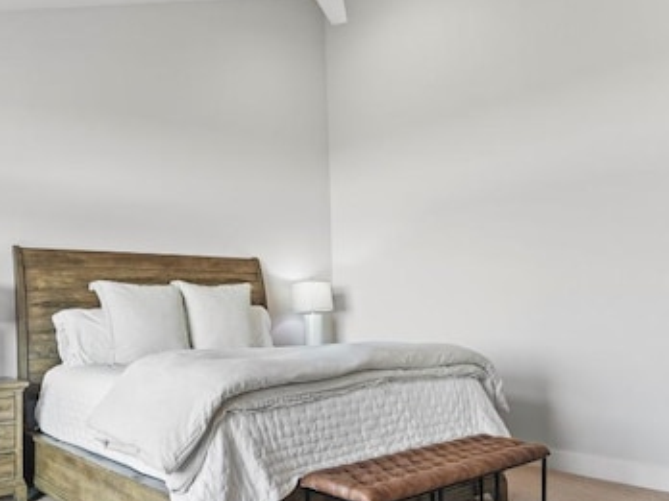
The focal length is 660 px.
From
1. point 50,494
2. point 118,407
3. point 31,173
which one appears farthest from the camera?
point 31,173

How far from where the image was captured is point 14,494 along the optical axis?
10.6 ft

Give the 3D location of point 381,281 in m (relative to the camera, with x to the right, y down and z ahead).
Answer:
(0.35, 0.25, 5.41)

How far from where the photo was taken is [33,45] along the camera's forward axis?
409 cm

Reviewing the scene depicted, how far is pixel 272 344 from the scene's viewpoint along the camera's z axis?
15.7 ft

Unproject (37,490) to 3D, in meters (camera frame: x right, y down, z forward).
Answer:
(-1.64, 1.33, 3.41)

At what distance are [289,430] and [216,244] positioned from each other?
273cm

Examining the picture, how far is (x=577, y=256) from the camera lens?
4.32 meters

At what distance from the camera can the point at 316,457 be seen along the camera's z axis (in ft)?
8.40

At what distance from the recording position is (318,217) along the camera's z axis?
5765 millimetres

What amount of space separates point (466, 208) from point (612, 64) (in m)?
1.23

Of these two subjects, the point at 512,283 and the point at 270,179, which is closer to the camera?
the point at 512,283

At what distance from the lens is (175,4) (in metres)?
4.93

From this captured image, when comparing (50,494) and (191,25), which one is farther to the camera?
(191,25)

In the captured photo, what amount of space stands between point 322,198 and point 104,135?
6.67ft

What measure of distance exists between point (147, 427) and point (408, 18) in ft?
13.2

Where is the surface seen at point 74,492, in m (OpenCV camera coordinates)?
(-1.25, 1.16, 2.99)

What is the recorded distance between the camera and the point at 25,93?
159 inches

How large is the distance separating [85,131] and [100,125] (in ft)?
0.42

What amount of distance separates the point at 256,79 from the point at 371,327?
2214 mm

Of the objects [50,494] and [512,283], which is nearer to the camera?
[50,494]

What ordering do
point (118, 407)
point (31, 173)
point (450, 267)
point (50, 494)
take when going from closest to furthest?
point (118, 407)
point (50, 494)
point (31, 173)
point (450, 267)

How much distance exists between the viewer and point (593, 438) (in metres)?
4.19
